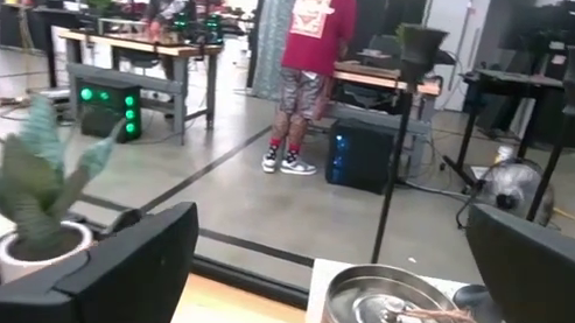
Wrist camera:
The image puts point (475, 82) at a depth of 2.99 meters.
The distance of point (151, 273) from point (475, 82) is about 3.36 meters.
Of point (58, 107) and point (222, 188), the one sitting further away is point (58, 107).
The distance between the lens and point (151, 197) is 2.45 meters.
